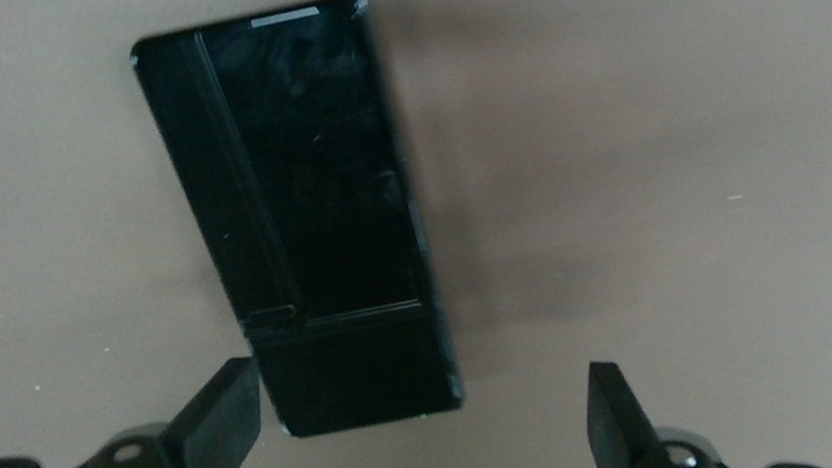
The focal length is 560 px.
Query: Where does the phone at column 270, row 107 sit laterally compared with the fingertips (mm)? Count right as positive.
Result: -46
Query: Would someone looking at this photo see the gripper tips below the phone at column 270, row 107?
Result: yes
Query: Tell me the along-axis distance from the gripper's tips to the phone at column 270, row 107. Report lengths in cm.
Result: 0.9
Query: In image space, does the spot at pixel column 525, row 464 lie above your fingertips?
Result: no
